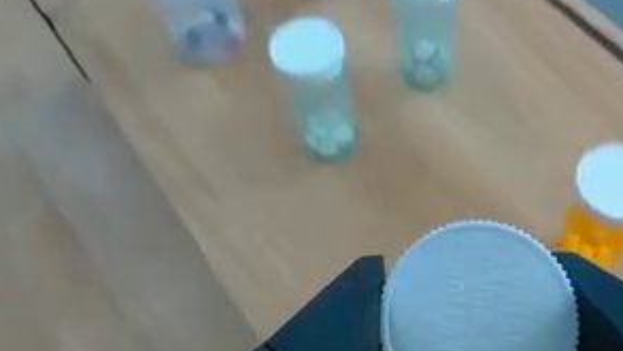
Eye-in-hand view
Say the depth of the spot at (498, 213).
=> About 26.9 centimetres.
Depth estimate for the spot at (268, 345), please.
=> About 7.5 centimetres.
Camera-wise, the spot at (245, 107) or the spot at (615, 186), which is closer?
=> The spot at (615, 186).
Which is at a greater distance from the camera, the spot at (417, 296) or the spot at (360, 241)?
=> The spot at (360, 241).
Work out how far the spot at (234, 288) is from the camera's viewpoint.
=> About 27.2 centimetres.
